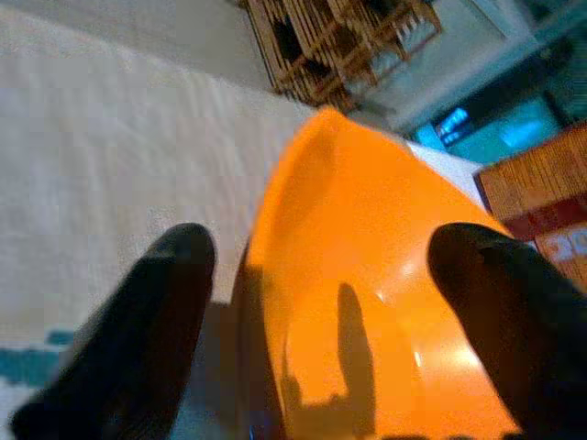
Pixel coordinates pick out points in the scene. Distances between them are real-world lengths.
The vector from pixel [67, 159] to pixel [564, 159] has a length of 40.4 centimeters.
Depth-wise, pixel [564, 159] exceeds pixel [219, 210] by 18.7 centimeters.
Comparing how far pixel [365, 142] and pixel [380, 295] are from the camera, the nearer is pixel [365, 142].
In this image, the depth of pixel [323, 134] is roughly 13.5 centimeters.
